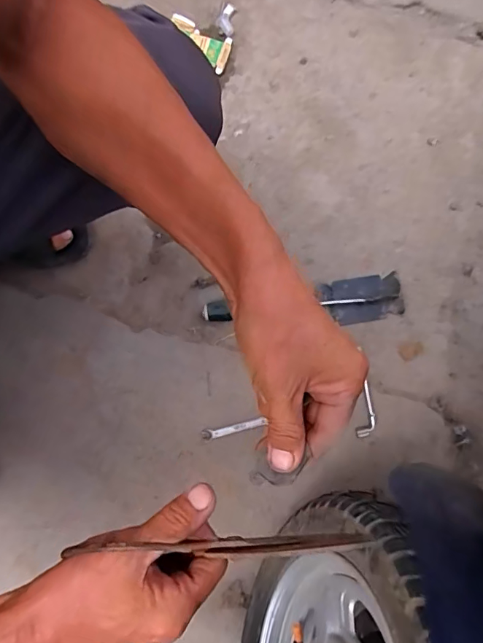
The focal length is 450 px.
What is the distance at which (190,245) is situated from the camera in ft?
1.003

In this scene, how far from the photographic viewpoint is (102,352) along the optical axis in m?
0.681

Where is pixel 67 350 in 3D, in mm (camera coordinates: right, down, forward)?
(-267, 44, 685)

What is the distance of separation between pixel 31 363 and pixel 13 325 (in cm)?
6.6

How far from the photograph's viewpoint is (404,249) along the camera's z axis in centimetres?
71.9

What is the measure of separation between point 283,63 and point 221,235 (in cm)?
61.0

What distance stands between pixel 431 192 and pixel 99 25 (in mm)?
611

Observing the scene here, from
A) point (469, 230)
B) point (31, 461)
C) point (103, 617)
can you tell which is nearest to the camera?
point (103, 617)

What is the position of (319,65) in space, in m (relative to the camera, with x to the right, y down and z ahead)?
(0.129, -0.425, 0.742)

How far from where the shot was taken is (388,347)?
700mm

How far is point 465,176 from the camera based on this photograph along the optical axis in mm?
744

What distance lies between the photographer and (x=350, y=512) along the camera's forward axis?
1.509ft

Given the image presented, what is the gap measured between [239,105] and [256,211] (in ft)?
1.890

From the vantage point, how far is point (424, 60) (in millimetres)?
766

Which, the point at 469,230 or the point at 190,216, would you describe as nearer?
the point at 190,216

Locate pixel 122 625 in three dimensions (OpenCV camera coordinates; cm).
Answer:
(-7.1, 18.3, 26.9)

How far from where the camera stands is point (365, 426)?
2.179 ft

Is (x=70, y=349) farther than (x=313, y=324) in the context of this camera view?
Yes

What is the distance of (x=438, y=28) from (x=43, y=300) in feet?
2.633

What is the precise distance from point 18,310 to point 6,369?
92 millimetres

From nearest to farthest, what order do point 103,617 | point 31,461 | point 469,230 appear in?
point 103,617
point 31,461
point 469,230

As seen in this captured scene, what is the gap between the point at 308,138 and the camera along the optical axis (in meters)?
0.742
